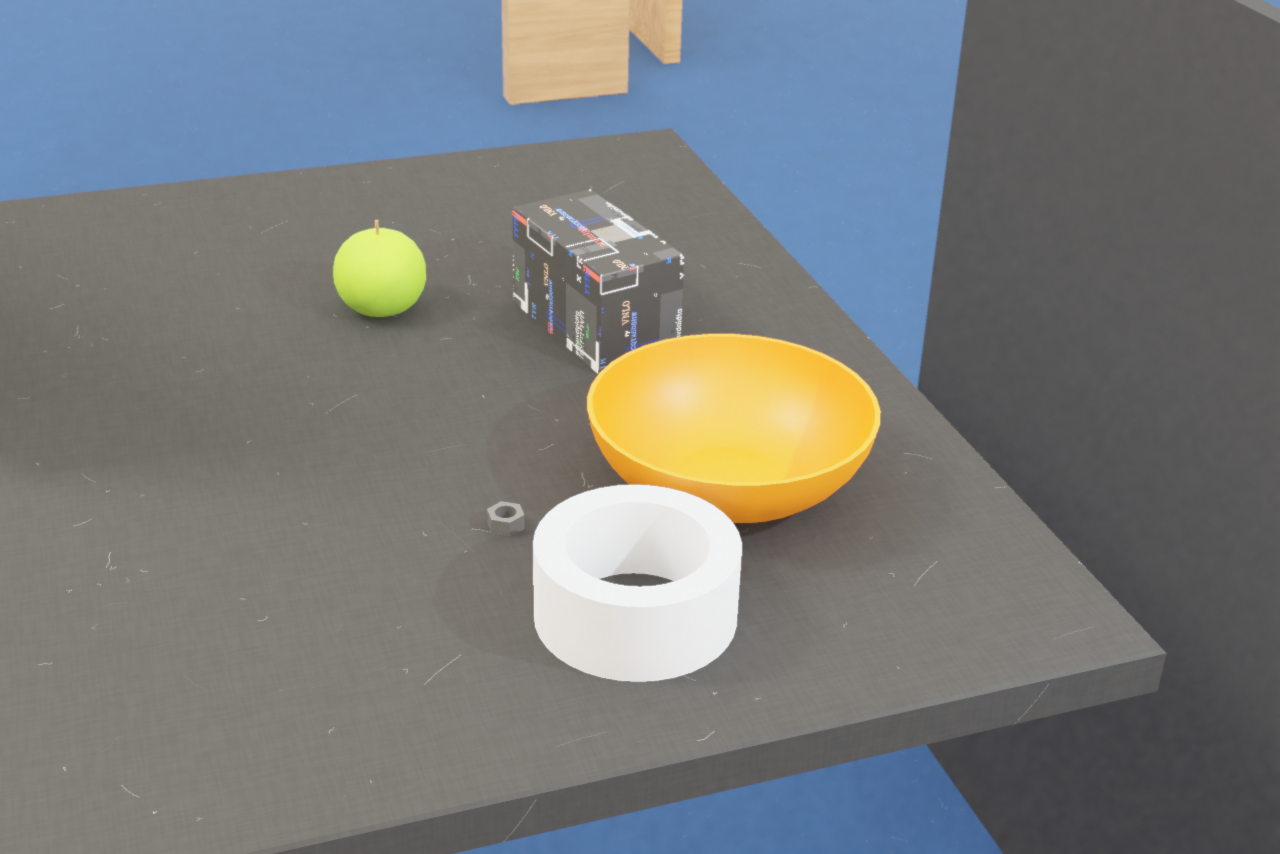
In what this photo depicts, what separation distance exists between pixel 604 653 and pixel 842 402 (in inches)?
10.26

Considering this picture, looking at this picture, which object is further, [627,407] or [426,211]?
[426,211]

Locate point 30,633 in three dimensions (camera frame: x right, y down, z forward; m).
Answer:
(-0.319, 0.108, 0.892)

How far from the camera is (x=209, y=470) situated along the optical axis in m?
1.027

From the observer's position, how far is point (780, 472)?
40.68 inches

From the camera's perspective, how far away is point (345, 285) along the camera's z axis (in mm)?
1169

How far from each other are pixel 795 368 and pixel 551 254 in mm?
195

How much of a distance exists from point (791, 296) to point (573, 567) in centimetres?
42.8

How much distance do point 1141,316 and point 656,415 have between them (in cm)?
51.1

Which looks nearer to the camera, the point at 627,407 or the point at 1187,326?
the point at 627,407

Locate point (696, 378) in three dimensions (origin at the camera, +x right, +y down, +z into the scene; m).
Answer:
(0.036, -0.031, 1.074)

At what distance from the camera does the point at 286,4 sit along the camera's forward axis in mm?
4004

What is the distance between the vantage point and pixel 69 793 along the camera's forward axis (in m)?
0.794

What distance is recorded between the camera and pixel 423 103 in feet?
11.447

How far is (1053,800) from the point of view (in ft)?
5.358

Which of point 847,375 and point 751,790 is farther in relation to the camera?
point 751,790

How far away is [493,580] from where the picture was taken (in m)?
0.941
